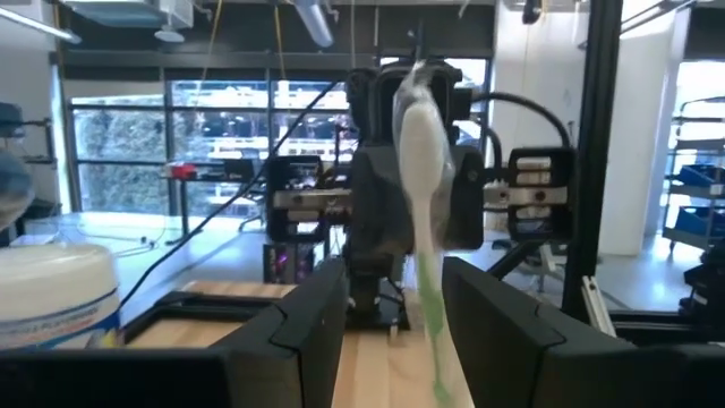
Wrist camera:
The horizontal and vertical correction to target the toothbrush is 0.009 metres to the right and 0.020 metres up.
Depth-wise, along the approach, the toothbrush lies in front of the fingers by 0.028 metres.
